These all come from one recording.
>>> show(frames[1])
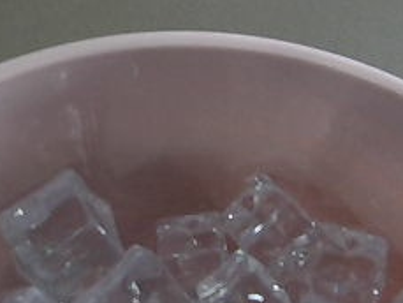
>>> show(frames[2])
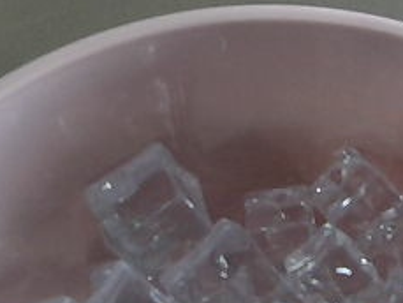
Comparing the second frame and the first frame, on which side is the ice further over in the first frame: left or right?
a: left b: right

a

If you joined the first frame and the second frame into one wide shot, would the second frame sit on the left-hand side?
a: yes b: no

a

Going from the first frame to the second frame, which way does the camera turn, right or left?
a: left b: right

a

